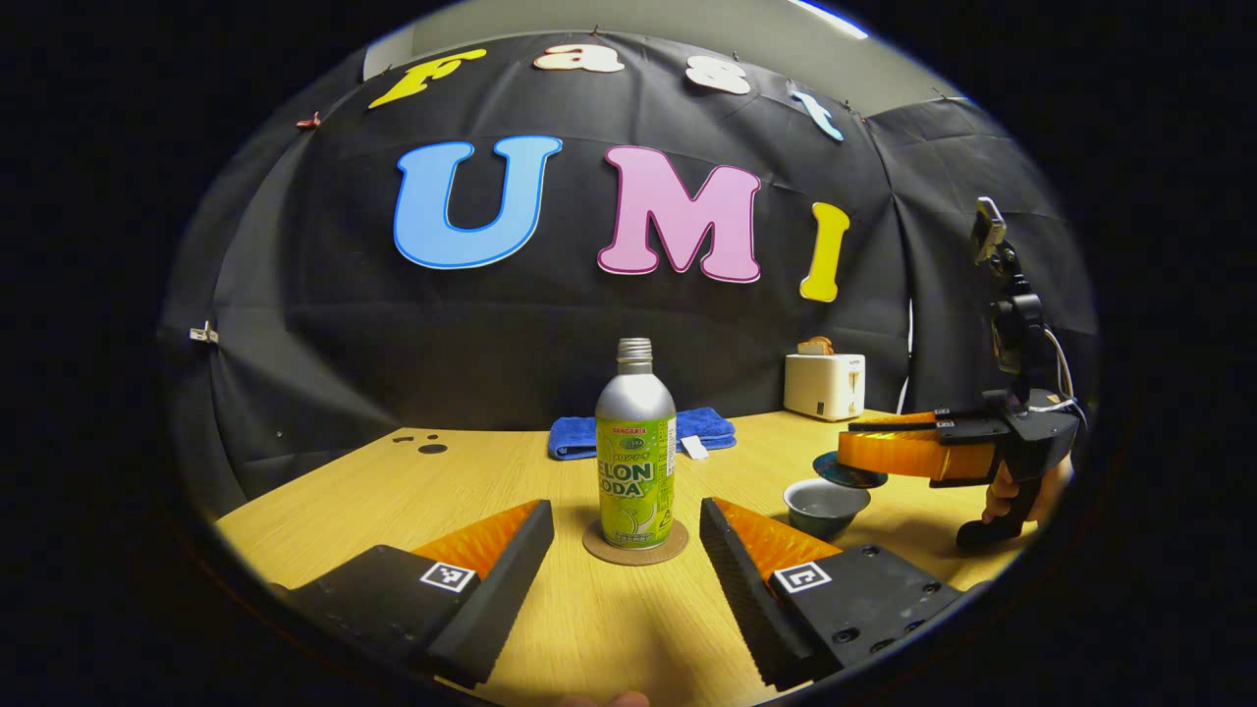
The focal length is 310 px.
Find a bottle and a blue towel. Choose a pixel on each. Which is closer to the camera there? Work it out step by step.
Bottle: pixel (634, 413), depth ≈ 21.7 cm
Blue towel: pixel (700, 423), depth ≈ 57.5 cm
Compare the depths: 21.7 < 57.5
Closer to the camera: bottle
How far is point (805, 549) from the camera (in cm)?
8.4
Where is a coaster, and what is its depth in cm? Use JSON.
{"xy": [604, 551], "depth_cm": 23.1}
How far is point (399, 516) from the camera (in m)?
0.24
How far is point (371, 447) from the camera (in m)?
0.43
